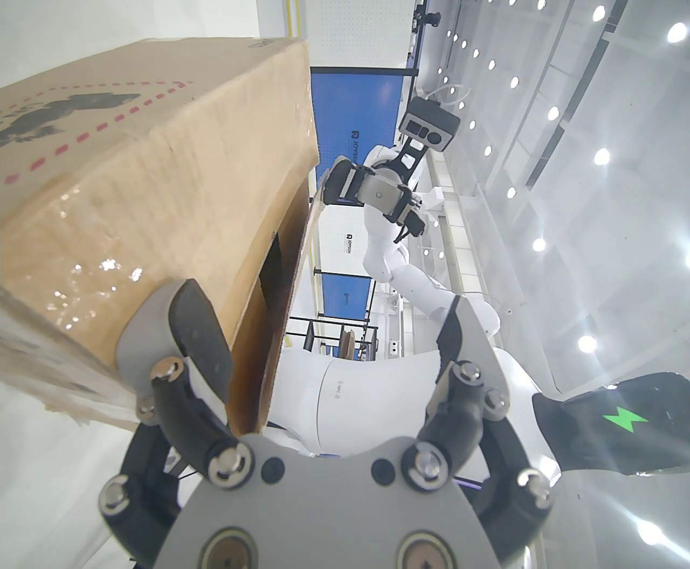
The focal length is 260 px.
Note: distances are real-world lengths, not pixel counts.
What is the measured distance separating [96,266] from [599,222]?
5710 mm

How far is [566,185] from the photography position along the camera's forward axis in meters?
4.281

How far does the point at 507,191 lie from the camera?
5428 mm

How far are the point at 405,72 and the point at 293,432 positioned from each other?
9.721ft

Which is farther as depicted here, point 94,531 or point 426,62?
point 426,62

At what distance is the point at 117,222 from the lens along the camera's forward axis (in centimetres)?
6.9

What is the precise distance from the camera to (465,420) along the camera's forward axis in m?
0.069

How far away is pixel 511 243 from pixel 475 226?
1.013 meters

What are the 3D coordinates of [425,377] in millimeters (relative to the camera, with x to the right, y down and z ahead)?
(190, 177, 511)

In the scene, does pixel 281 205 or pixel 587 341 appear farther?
pixel 587 341

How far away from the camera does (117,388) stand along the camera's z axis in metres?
0.087

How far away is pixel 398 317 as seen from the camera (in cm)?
540.2

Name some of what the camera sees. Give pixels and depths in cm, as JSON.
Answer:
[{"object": "glossy tape", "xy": [81, 279], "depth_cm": 6.1}, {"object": "cardboard box", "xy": [134, 205], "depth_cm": 7.4}]

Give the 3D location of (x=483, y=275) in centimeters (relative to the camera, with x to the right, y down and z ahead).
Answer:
(343.1, -30.4, 569.4)

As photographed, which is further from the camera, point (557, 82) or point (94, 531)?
point (557, 82)

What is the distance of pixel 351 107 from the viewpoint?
257.7 cm

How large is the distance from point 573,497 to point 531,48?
7823 millimetres

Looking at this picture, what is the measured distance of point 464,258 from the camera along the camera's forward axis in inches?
227.76
